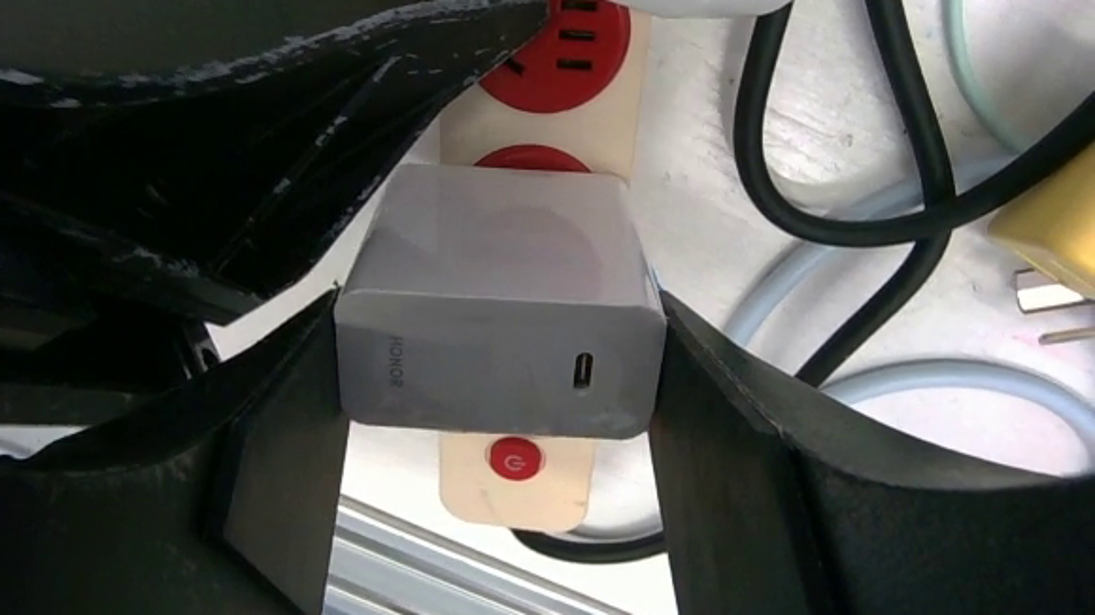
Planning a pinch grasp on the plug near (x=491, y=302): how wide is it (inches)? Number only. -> 2.0
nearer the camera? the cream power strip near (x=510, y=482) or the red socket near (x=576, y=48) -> red socket
